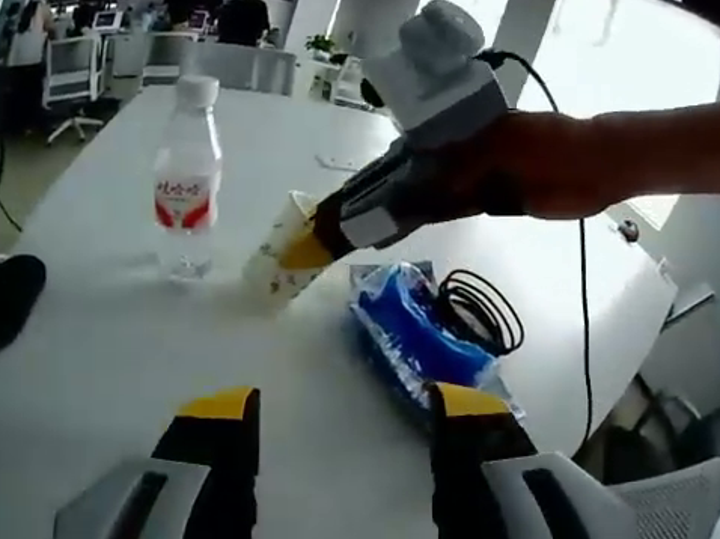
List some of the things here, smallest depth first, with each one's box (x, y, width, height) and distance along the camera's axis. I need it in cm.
- clear plastic water bottle: [154, 75, 69, 205], 19.8 cm
- blue plastic package: [351, 263, 173, 160], 25.3 cm
- coiled black cable: [435, 270, 91, 87], 34.2 cm
- white office chair: [255, 48, 42, 48], 102.0 cm
- white office chair: [143, 32, 56, 54], 187.4 cm
- white office chair: [330, 56, 42, 54], 312.7 cm
- green potted plant: [304, 35, 32, 27], 316.5 cm

